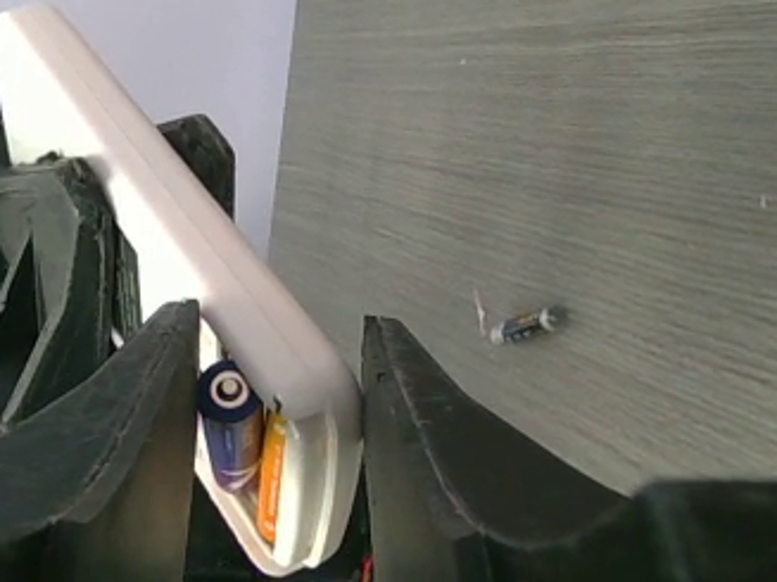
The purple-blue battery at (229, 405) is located 1.6 cm from the end effector's fingertips.
